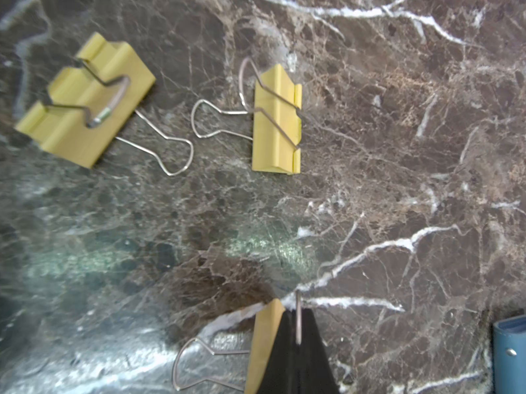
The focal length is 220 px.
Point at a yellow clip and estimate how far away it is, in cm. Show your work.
Position in the image: (77, 140)
Endpoints: (49, 152), (130, 46)
Size in the image = sqrt((130 - 49)**2 + (152 - 46)**2) = 133 px
Actual size ~ 5.0 cm
Depth = focal length * actual size / size in the image = 220 * 5.0 / 133 = 8.3 cm
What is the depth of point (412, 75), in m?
0.177
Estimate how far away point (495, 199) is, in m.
0.212
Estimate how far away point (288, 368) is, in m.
0.064
